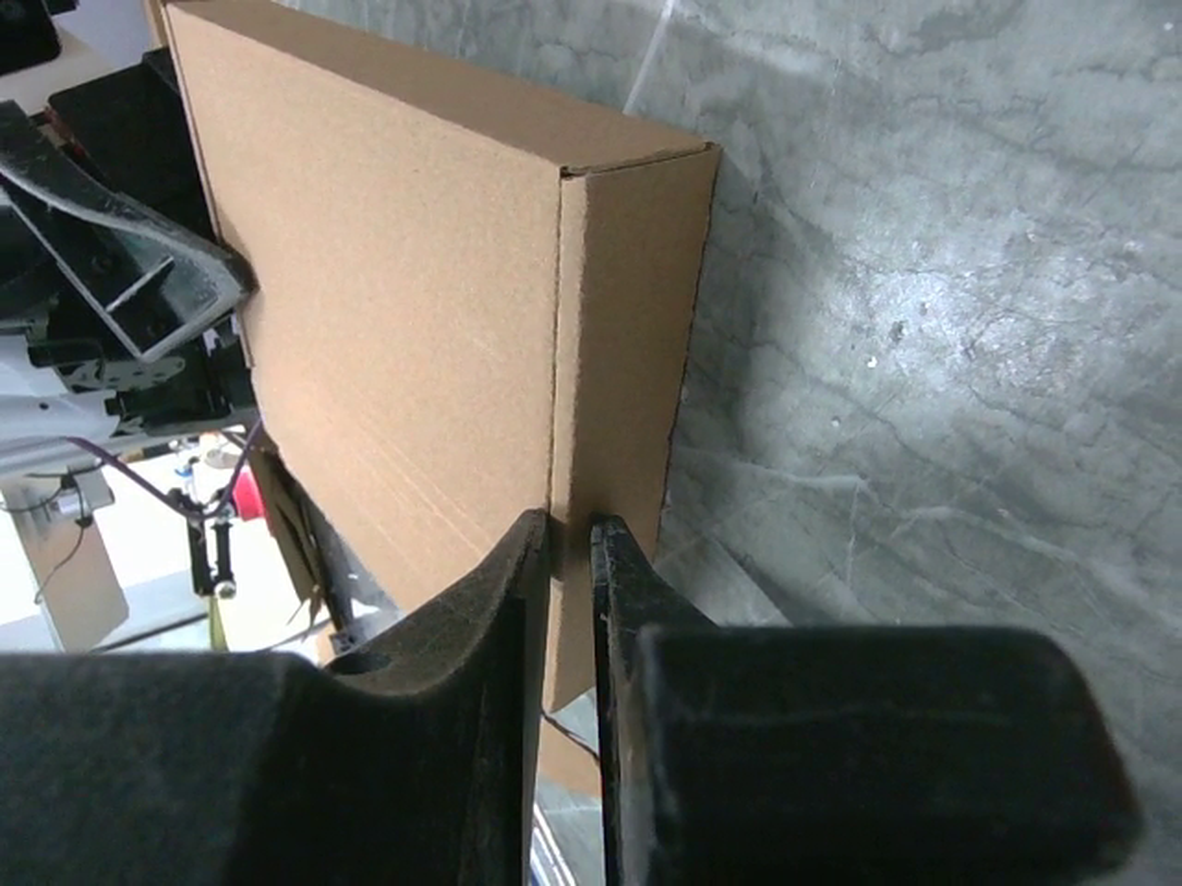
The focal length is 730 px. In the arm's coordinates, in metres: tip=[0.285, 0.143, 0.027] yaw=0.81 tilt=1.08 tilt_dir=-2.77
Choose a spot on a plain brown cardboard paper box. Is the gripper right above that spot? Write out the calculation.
Plain brown cardboard paper box: pixel (390, 277)
Where the gripper would land: (642, 502)
Offset right in the image ≈ -0.057 m
Offset up in the image ≈ 0.038 m
Image right, in the arm's axes = (cos(yaw), sin(yaw)) = (cos(0.81), sin(0.81)) = (0.689, 0.724)
Image up, in the arm's axes = (-sin(yaw), cos(yaw)) = (-0.724, 0.689)
Move = offset right × image right + offset up × image up = -0.057 × (0.689, 0.724) + 0.038 × (-0.724, 0.689) = (-0.067, -0.015) m
New position = tip + move = (0.285, 0.143) + (-0.067, -0.015) = (0.218, 0.128) m
Length of the move = √((-0.067)² + (-0.015)²) = 0.069 m
Lined up (within 0.02 m)? 0.069 ≥ 0.02, so no
